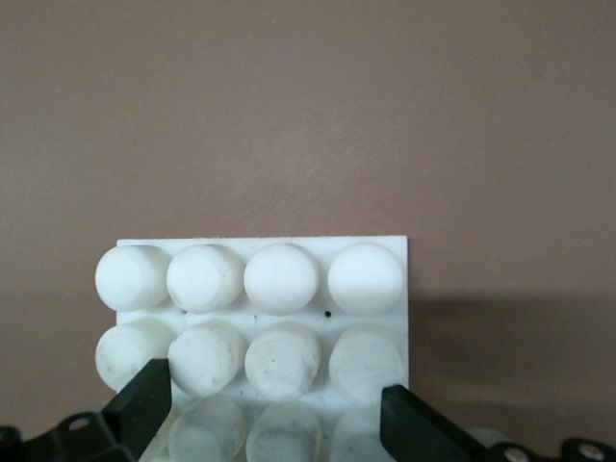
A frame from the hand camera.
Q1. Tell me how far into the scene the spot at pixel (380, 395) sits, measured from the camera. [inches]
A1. 5.3 in, roughly.

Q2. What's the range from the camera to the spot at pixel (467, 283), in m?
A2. It's about 0.164 m away.

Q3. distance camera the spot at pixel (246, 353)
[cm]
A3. Around 15.6 cm.

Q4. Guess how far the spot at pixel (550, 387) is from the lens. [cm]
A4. Maybe 15.8 cm.

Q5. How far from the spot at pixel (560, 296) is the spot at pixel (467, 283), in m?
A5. The distance is about 0.038 m.

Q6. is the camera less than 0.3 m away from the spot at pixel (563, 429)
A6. yep

